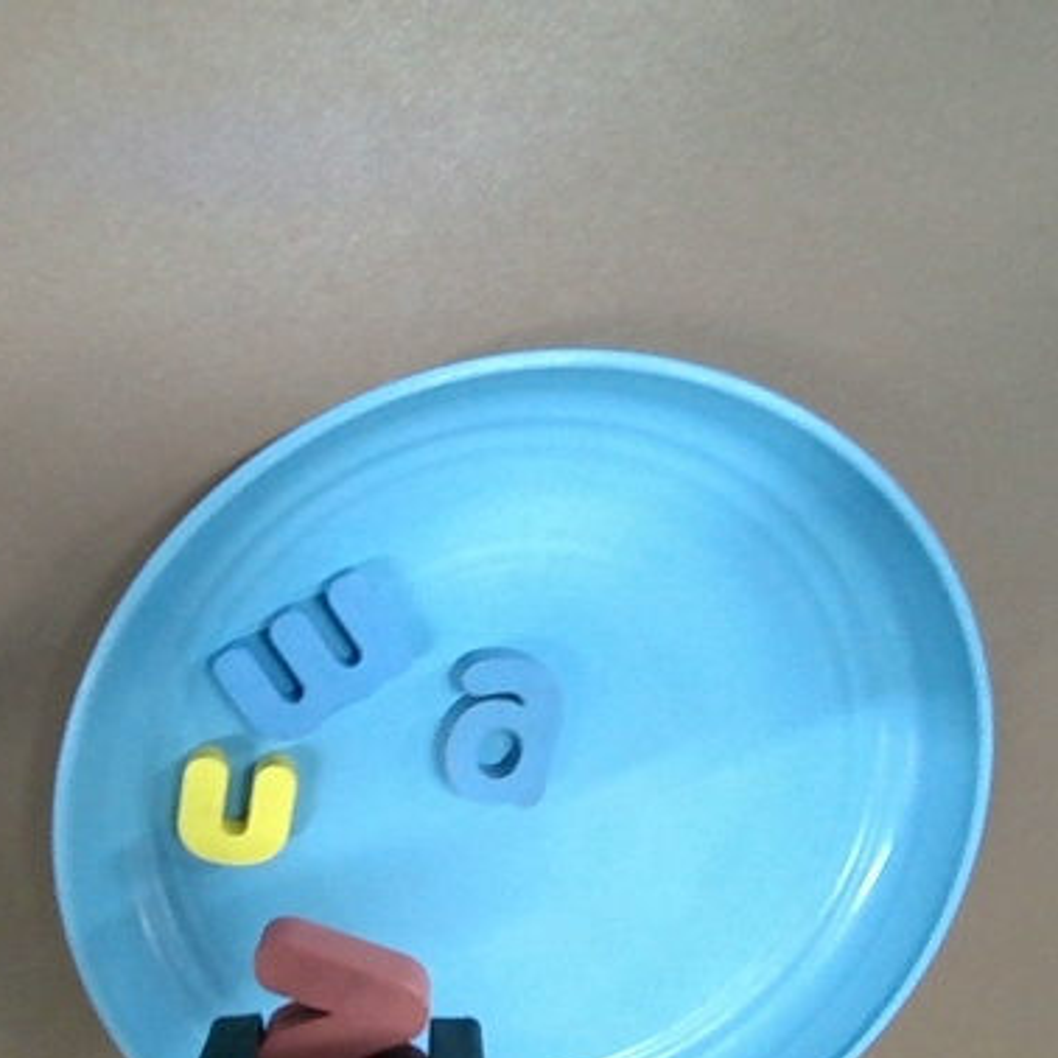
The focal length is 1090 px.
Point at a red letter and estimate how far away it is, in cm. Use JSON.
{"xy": [345, 1042], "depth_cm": 14.8}
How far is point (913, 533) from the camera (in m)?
0.21
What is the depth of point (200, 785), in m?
0.22
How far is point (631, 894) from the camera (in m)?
0.26
